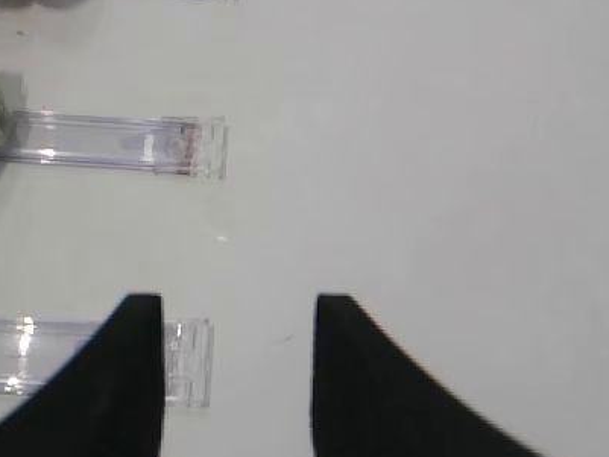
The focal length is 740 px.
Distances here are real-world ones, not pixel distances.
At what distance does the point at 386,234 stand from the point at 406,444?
0.291m

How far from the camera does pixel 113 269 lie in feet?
1.082

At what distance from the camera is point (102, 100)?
1.278 feet

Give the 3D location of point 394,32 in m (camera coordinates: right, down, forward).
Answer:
(0.055, -0.121, 0.460)

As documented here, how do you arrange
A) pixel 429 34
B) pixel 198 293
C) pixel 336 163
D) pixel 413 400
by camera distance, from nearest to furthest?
pixel 413 400, pixel 198 293, pixel 336 163, pixel 429 34

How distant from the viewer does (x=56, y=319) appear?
0.311 metres

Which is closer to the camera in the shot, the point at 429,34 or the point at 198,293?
the point at 198,293

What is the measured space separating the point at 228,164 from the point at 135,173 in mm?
47

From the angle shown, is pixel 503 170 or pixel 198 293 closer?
pixel 198 293

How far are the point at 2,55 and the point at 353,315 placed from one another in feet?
1.158

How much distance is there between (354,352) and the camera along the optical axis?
9.8cm

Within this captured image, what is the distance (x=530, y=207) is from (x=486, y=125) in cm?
5.8

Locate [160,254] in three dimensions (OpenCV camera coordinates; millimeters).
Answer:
(-66, 12, 338)

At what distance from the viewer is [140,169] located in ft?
1.197

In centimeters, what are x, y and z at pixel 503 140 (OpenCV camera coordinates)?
(11.0, -4.9, 42.1)

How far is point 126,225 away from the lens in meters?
0.345

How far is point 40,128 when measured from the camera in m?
0.371

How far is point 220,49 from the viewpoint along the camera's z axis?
0.429 m

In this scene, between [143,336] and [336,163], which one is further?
[336,163]

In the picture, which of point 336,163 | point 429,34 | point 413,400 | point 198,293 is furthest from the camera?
point 429,34

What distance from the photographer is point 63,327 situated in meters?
0.309

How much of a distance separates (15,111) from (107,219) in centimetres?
8.5

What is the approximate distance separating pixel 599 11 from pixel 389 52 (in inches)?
6.17
